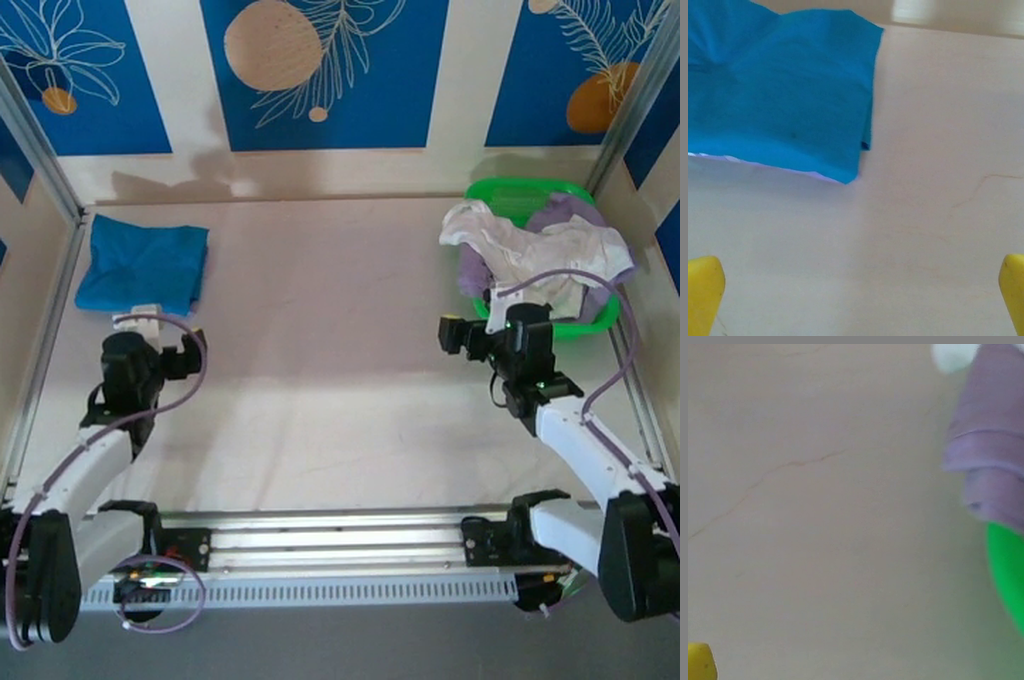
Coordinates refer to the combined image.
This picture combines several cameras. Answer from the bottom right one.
To get the tool pointing straight at the lilac shirt at [1010, 457], which way do I go and by how much? Measure in centimeters.
Right by 4.6 centimetres, up by 2.3 centimetres
Along the approach axis only, how far from the fingertips to the lilac shirt at [1010, 457]? Measure in centimeters.
9.7 centimetres
